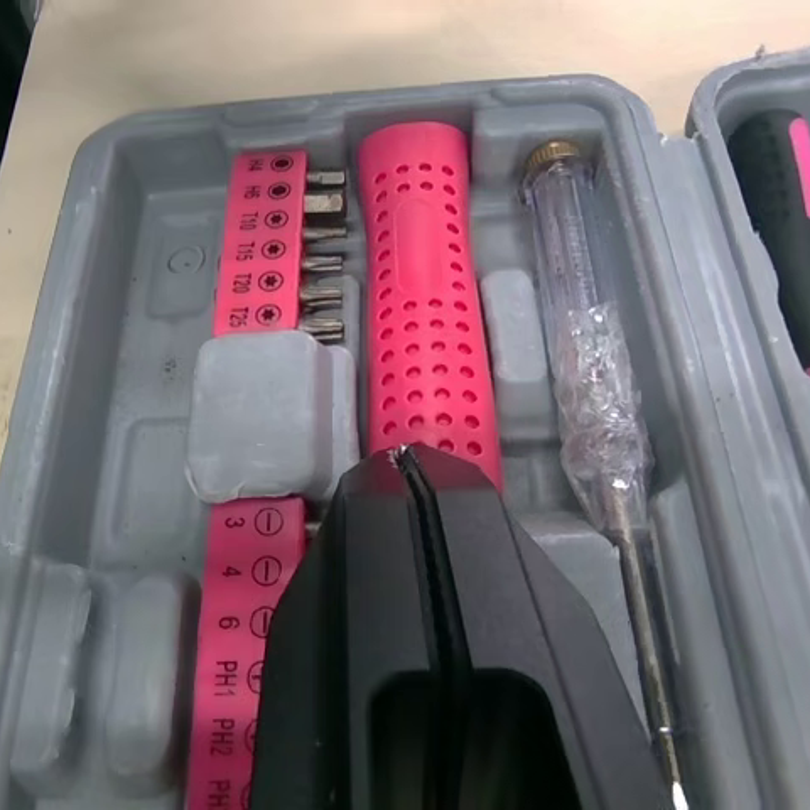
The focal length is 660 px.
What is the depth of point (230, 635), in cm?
10.0
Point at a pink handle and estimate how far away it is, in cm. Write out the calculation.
Location: (431, 387)
Endpoints: (370, 313), (480, 304)
Size in the image = sqrt((480 - 370)^2 + (313 - 304)^2) = 110 px
Real size ≈ 2.0 cm
Distance from the camera = focal length * real size / size in the image = 660 * 2.0 / 110 = 12.0 cm
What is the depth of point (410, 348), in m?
0.118
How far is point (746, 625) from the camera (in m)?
0.090
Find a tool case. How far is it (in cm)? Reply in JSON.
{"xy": [71, 679], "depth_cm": 10.3}
